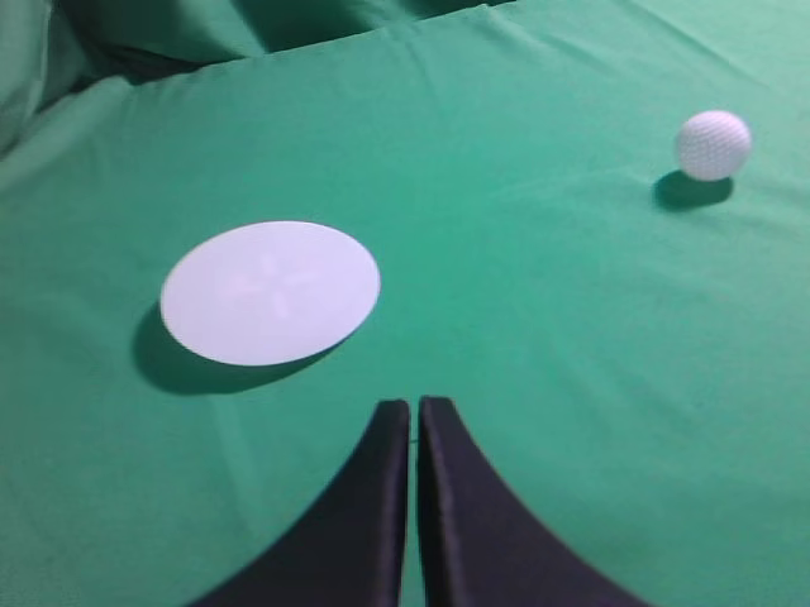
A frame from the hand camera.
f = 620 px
How much left-right adjustment before the fingers are lined up with the ball?
Options: left by 17.0 centimeters | right by 17.0 centimeters
right by 17.0 centimeters

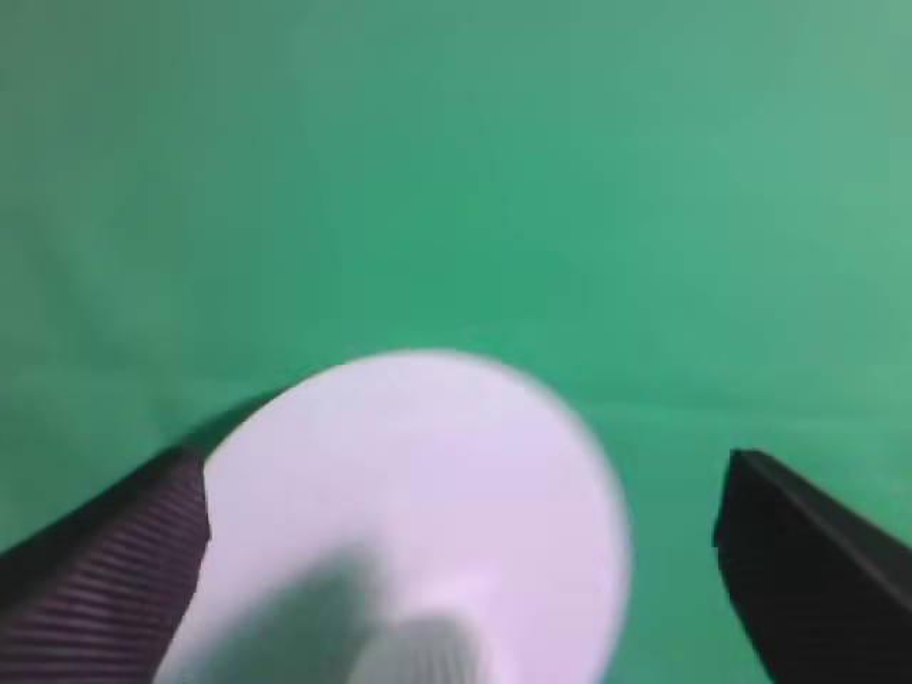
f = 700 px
How much left-right adjustment before the fingers are lined up with the white round plate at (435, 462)?
Left by 0.8 centimeters

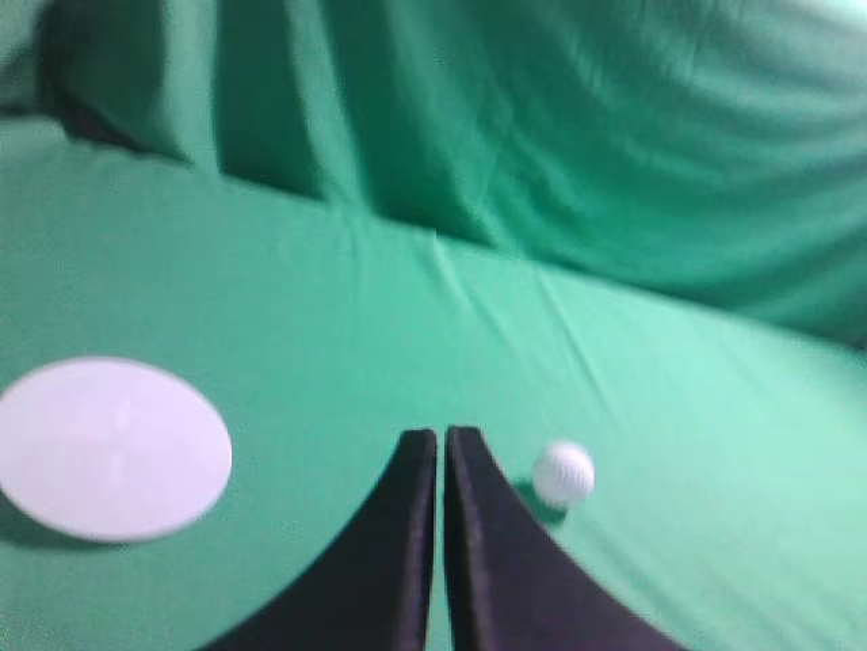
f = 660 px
How much left-right adjustment before the fingers are lined up with the ball at (564, 474)?
Options: right by 7.9 centimeters | left by 7.9 centimeters
right by 7.9 centimeters

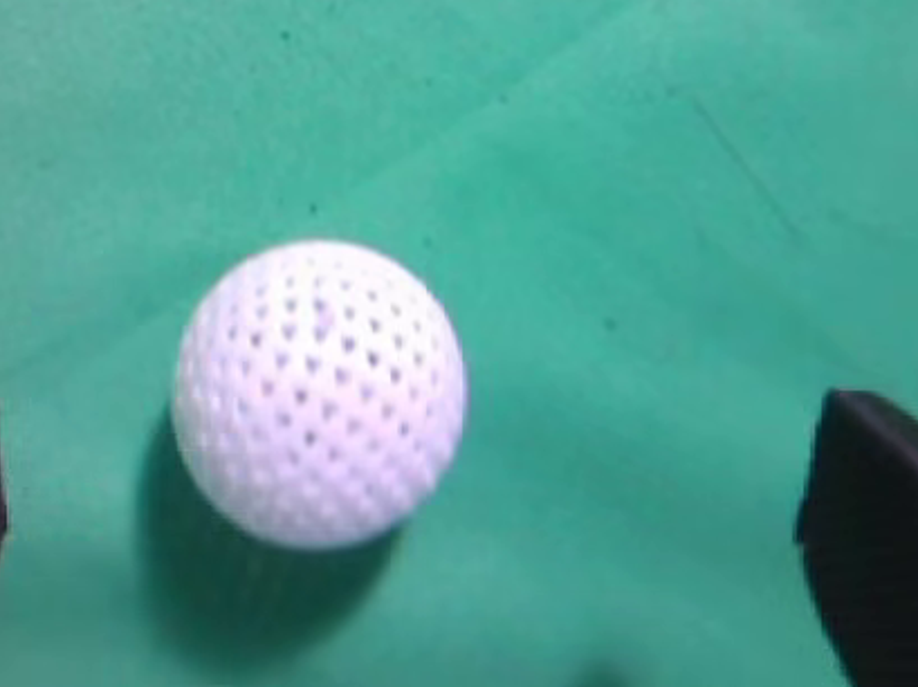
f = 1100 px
How much left-right adjustment before the fingers are lined up with the ball?
Left by 1.1 centimeters

